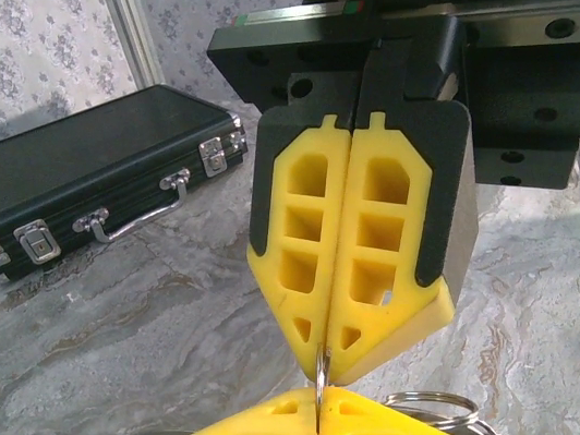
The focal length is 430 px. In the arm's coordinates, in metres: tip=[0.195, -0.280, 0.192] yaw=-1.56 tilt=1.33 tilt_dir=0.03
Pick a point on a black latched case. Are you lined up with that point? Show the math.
Black latched case: pixel (62, 185)
Where the gripper would land if lowered vertically: below the image
Error right in the image: about -0.249 m
Error up in the image: about 0.300 m
Image right, in the arm's axes = (cos(yaw), sin(yaw)) = (cos(-1.56), sin(-1.56)) = (0.011, -1.000)
Image up, in the arm's axes = (-sin(yaw), cos(yaw)) = (1.000, 0.011)
Move = error right * image right + error up * image up = -0.249 * (0.011, -1.000) + 0.300 * (1.000, 0.011) = (0.297, 0.252) m
Target = tip + move = (0.195, -0.280) + (0.297, 0.252) = (0.492, -0.028) m
Distance to move = sqrt(0.297^2 + 0.252^2) = 0.390 m
Lined up (within 0.02 m)? 0.390 >= 0.02, so no
